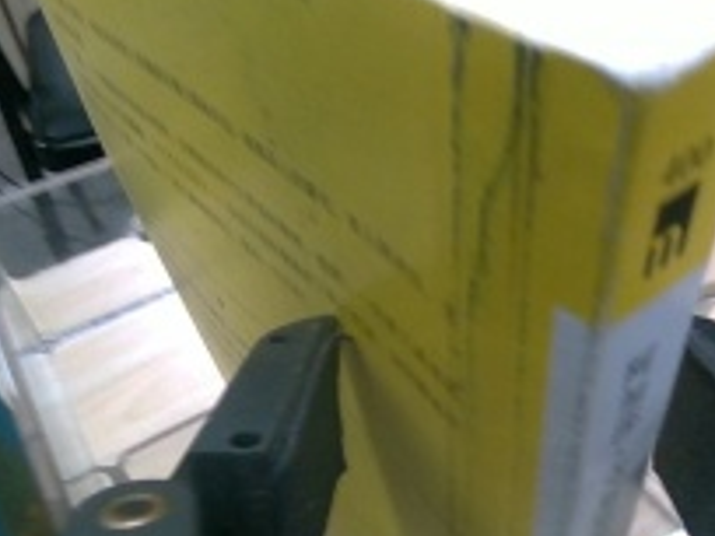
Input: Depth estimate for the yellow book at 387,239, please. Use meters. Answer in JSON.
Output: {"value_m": 0.081}
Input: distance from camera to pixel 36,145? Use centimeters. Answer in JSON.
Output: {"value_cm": 96.9}
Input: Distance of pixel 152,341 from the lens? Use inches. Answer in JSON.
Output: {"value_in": 13.4}
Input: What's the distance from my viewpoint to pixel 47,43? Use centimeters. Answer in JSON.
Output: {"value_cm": 112.5}
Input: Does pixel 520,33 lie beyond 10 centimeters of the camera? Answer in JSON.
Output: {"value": false}
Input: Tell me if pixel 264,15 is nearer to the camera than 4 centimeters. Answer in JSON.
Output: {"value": false}
